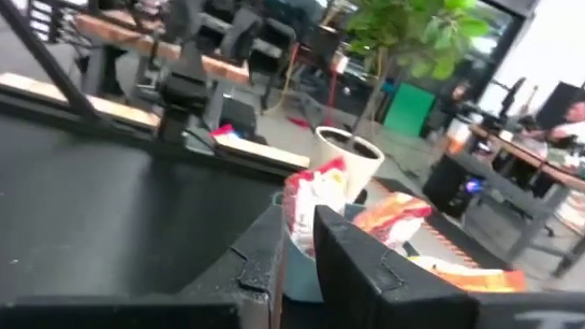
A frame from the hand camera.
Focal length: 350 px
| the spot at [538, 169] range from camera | 2.87 metres. |
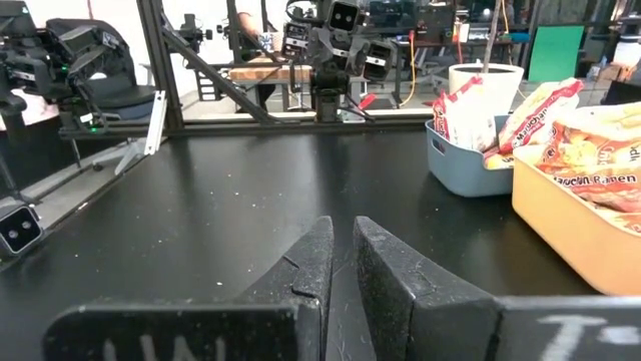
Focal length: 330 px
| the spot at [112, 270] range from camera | 0.34 metres. |
